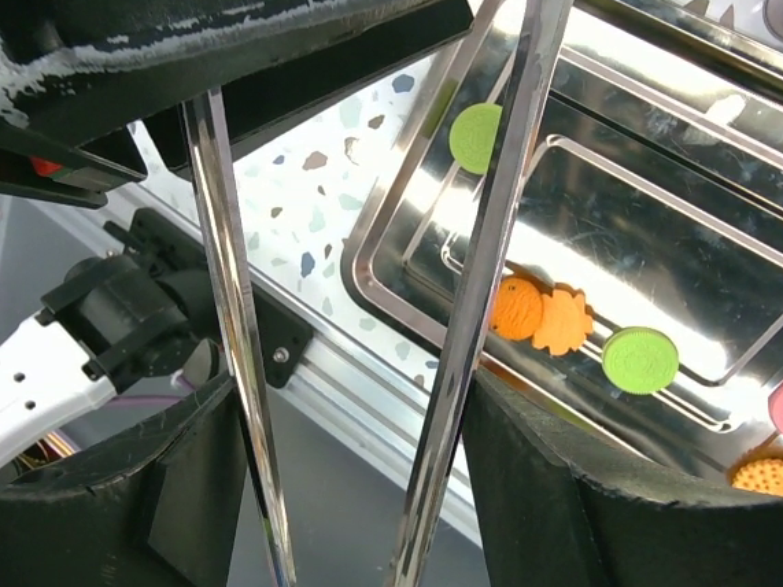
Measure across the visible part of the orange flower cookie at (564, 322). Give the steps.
Actual size ≈ 4.2 cm
Opposite edges: (557, 355), (571, 293)
Size in pixels = √((571 − 557)² + (355 − 293)²) = 64 px
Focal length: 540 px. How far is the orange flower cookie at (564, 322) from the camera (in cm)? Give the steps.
Distance from the camera = focal length × actual size / size in pixels = 540 × 4.2 / 64 = 35.4 cm
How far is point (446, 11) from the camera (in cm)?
11.8
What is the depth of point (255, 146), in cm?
13.4
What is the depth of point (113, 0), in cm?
6.4
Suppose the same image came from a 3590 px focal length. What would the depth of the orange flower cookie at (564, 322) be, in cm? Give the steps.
Distance from the camera = focal length × actual size / size in pixels = 3590 × 4.2 / 64 = 235.6 cm
